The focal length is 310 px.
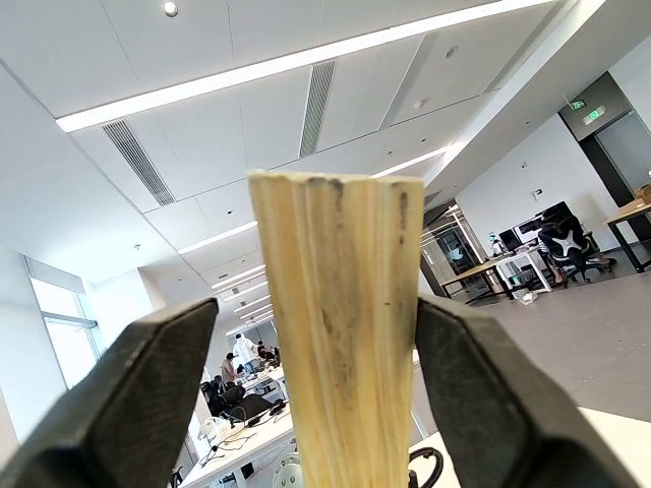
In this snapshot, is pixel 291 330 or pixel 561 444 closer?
pixel 561 444

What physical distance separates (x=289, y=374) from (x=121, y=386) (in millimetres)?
43

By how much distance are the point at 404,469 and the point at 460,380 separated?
5.2 cm

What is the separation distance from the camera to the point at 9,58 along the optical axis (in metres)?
1.362

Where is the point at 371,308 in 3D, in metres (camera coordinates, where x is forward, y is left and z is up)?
(0.083, -0.014, -0.010)

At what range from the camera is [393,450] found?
9.6 centimetres

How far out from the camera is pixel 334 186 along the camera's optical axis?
77mm

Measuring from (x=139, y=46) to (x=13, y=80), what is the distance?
626 millimetres

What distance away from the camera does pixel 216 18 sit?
160.9 cm

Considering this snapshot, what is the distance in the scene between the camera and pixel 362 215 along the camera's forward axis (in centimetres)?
7.7

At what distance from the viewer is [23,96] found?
1.548 meters

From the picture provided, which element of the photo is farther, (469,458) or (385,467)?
(385,467)

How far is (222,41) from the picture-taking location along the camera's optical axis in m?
1.727

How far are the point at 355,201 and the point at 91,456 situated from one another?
0.072 metres

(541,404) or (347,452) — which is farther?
(347,452)

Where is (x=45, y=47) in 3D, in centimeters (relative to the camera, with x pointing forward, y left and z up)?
(139.4, 127.4, 104.3)

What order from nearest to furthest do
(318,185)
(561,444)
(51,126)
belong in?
(561,444) → (318,185) → (51,126)

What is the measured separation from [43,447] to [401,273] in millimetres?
79

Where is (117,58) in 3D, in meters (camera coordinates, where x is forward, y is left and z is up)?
(1.582, 1.042, 1.100)

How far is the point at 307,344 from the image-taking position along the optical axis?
8.5 centimetres

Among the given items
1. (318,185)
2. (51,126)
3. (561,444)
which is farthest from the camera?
(51,126)

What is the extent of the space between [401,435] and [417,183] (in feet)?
0.247

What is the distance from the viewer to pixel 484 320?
6.9cm
